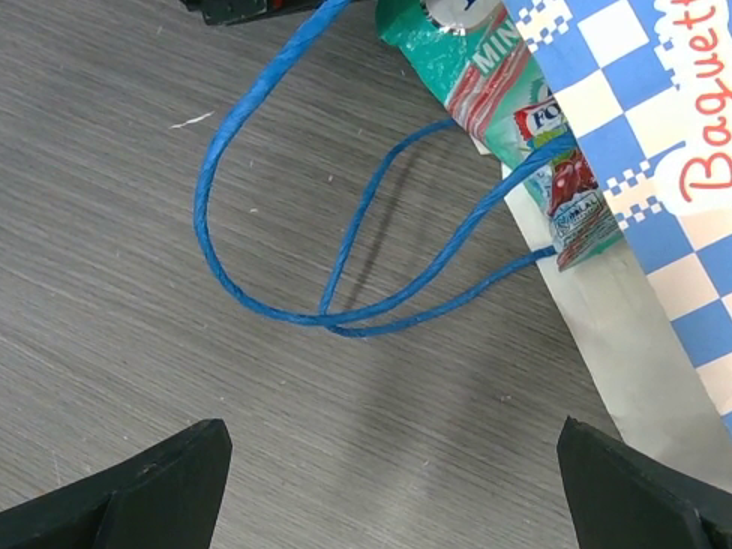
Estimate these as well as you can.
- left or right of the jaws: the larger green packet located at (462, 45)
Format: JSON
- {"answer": "right"}
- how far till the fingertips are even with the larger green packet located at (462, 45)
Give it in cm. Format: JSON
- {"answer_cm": 18.4}
